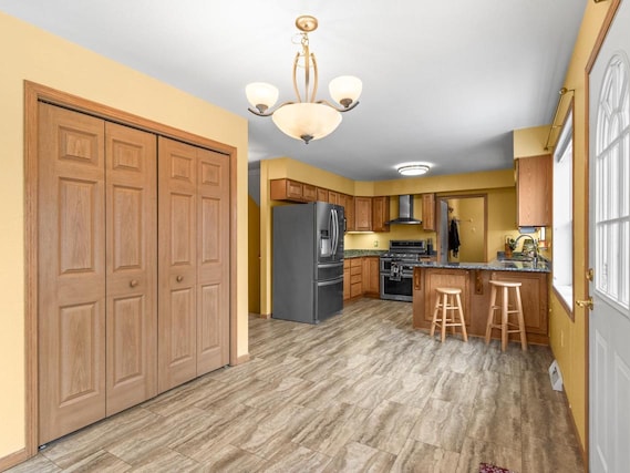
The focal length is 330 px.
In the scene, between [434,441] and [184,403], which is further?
[184,403]

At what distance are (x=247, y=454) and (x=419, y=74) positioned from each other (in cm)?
280

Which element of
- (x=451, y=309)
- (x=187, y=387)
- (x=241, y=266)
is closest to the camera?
(x=187, y=387)

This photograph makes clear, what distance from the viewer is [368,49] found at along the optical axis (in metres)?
2.19

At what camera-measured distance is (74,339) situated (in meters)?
2.15

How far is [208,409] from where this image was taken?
7.97ft

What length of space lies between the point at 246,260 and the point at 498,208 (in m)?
5.26

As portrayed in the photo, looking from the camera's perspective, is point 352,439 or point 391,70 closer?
point 352,439

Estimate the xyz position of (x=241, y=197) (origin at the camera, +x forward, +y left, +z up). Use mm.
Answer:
(3349, 722, 387)

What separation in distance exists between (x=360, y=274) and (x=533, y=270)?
3.49 metres

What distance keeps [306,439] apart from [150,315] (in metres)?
1.46

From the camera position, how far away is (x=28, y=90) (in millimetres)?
1965

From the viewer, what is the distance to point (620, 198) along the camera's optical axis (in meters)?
1.18

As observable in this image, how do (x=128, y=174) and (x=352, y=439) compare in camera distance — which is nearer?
(x=352, y=439)

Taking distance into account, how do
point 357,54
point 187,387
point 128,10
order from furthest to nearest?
point 187,387 → point 357,54 → point 128,10

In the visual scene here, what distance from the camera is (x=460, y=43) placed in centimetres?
210

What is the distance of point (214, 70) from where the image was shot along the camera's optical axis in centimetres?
248

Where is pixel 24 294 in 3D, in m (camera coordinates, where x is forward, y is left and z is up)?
(1.94, 1.63, -0.32)

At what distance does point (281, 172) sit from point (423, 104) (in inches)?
98.6

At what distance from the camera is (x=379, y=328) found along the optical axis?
4.53 meters

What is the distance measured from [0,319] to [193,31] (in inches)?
76.5

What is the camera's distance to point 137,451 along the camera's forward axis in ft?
6.47

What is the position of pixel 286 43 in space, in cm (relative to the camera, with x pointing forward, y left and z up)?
(213, 18, 123)
